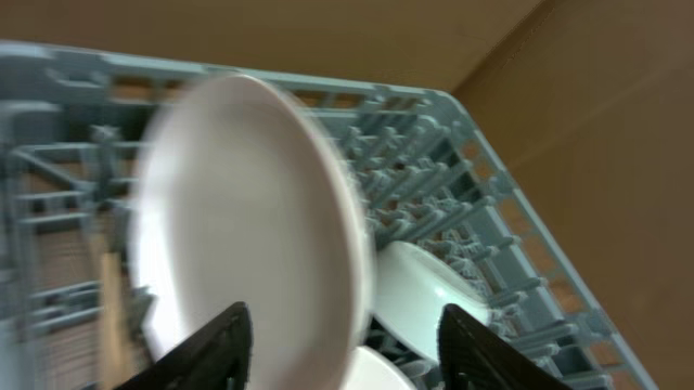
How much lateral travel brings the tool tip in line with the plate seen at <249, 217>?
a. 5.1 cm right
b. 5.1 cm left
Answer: b
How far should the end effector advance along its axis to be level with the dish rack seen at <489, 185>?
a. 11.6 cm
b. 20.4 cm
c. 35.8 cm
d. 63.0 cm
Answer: c
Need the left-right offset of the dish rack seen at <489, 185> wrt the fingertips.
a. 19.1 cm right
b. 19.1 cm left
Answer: a
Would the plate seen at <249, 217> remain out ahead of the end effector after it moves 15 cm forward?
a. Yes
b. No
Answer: b
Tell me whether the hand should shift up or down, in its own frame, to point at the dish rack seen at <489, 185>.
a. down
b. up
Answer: a
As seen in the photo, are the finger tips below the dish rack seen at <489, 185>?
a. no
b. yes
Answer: b
